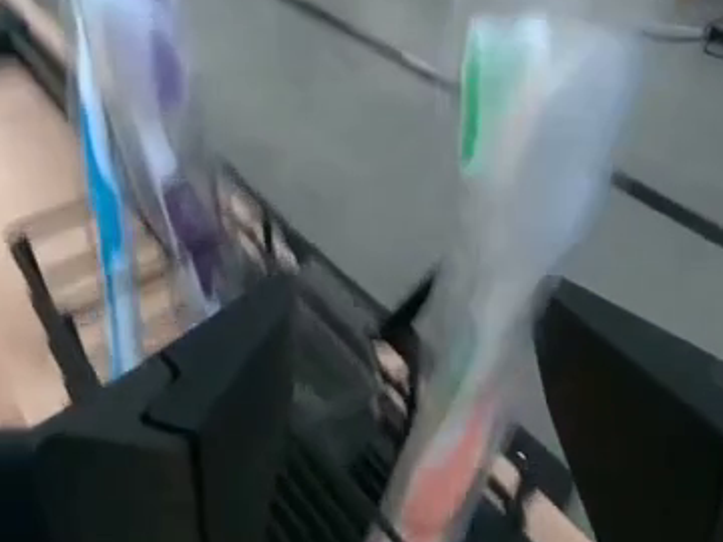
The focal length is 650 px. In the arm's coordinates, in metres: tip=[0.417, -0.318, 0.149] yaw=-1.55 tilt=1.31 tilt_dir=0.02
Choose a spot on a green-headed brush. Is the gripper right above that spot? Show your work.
Green-headed brush: at (485, 350)
Spot straight below the gripper: (399, 487)
Offset right in the image ≈ 0.017 m
Offset up in the image ≈ 0.012 m
Image right, in the arm's axes = (cos(yaw), sin(yaw)) = (cos(-1.55), sin(-1.55)) = (0.021, -1.000)
Image up, in the arm's axes = (-sin(yaw), cos(yaw)) = (1.000, 0.021)
Move = offset right * image right + offset up * image up = 0.017 * (0.021, -1.000) + 0.012 * (1.000, 0.021) = (0.012, -0.017) m
New position = tip + move = (0.417, -0.318) + (0.012, -0.017) = (0.429, -0.335) m
Distance to move = sqrt(0.012^2 + (-0.017)^2) = 0.021 m
Lined up (within 0.02 m)? 0.021 >= 0.02, so no
